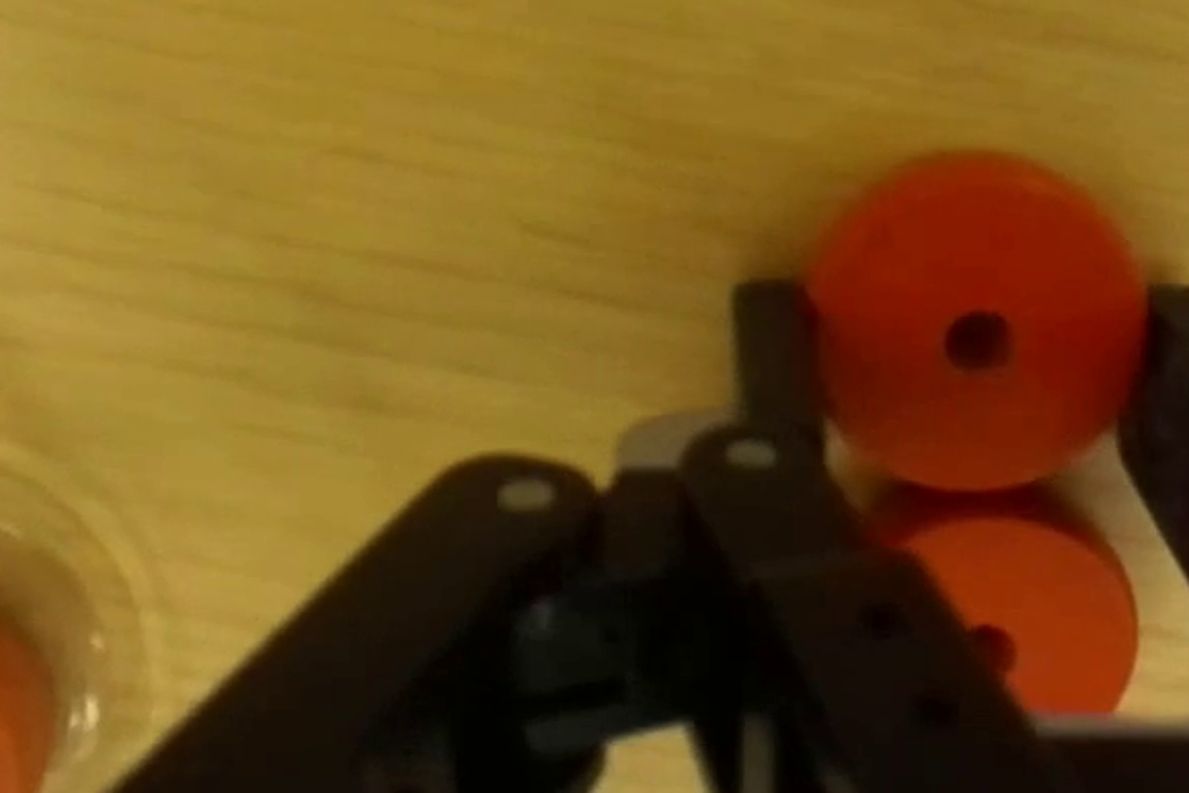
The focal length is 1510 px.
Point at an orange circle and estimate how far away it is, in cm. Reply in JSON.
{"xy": [1027, 572], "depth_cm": 16.9}
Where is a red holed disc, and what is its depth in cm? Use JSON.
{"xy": [972, 284], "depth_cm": 15.8}
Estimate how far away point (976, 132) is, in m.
0.163
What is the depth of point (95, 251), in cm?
16.5
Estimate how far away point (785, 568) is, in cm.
10.4
